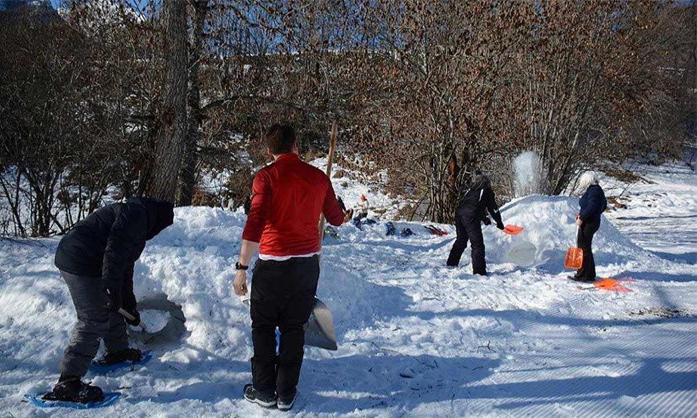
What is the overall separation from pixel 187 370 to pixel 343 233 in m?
6.09

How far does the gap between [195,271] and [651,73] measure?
61.7 ft

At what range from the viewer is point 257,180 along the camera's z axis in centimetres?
331

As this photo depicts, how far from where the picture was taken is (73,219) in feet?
42.4

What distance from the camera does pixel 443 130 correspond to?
48.5 ft

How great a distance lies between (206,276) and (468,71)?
11188mm

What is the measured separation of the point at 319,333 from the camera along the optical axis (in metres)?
4.10

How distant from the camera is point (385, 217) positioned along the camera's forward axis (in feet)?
60.8

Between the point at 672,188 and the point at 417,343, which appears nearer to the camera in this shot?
the point at 417,343

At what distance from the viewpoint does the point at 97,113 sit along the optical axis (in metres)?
11.1

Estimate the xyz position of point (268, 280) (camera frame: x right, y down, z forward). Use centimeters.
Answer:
(-54, 49, 334)

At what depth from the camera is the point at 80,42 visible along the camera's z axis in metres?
11.1

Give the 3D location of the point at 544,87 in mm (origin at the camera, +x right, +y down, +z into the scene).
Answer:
(5991, -3735, 14977)

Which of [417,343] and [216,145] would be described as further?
[216,145]

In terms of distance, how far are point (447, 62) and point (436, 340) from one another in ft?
36.4

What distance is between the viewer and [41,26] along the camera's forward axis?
1237cm

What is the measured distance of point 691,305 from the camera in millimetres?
5902

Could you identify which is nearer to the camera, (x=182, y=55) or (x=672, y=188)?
(x=182, y=55)

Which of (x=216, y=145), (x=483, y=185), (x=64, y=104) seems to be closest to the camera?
(x=483, y=185)

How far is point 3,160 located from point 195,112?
4733 mm

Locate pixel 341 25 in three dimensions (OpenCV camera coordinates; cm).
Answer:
(-20, -509, 1356)

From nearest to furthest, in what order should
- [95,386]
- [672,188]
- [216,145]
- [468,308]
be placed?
[95,386] → [468,308] → [216,145] → [672,188]

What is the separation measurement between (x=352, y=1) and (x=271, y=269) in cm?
1225
